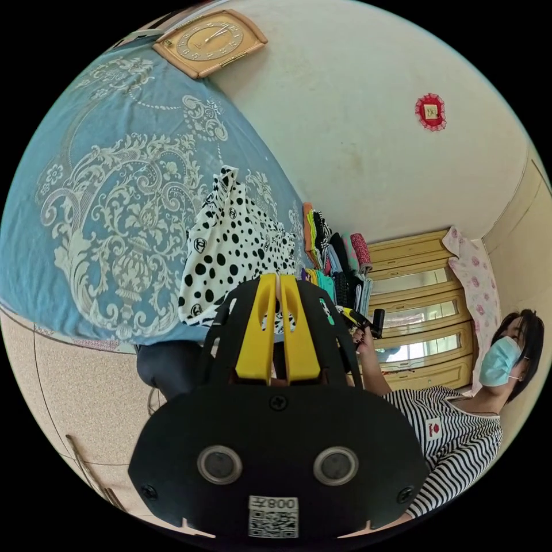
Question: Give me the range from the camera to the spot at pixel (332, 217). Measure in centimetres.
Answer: 155.5 centimetres

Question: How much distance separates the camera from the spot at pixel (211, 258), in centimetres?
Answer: 38.8 centimetres

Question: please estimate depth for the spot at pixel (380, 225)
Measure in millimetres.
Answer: 1637 millimetres

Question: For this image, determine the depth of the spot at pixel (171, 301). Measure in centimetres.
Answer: 27.5 centimetres

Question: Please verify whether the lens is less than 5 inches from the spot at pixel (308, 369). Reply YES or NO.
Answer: YES

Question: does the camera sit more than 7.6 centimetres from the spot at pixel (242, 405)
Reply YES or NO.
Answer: NO

